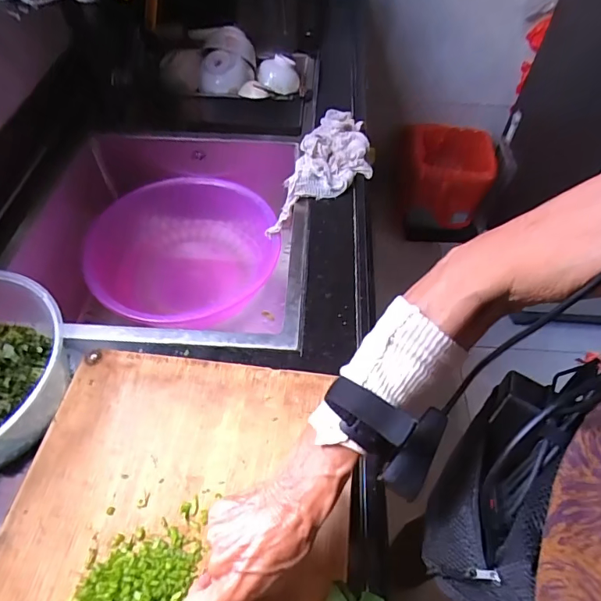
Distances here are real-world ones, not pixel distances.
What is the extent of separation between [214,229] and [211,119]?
0.944 feet

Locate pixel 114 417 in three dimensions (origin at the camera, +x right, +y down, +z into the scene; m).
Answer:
(-0.203, 0.128, 0.485)

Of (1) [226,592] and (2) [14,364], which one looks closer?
(1) [226,592]

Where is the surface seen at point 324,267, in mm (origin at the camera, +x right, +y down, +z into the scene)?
(35, -49, 660)

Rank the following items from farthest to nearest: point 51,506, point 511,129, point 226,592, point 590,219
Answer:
1. point 511,129
2. point 51,506
3. point 226,592
4. point 590,219

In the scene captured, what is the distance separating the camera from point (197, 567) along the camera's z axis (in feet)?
1.323

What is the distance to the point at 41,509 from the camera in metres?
0.433

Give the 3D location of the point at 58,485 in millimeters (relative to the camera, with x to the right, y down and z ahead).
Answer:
(-243, 185, 447)

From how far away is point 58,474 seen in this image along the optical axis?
454mm

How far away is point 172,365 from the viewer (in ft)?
1.736

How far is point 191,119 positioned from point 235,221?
0.304 metres

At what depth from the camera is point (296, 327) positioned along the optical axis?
59.4 cm

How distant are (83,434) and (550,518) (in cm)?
43.6

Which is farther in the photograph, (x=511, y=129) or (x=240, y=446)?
(x=511, y=129)

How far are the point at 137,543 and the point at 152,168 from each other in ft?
2.369

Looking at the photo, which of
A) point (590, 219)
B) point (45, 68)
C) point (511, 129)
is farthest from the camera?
point (511, 129)

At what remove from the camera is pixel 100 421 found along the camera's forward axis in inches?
18.94

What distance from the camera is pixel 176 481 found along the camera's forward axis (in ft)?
1.474

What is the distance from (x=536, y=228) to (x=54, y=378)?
1.713 ft

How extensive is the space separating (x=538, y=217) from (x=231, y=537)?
1.004 ft

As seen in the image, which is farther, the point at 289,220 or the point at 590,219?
the point at 289,220

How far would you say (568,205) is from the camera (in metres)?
0.267

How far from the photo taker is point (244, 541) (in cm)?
32.1
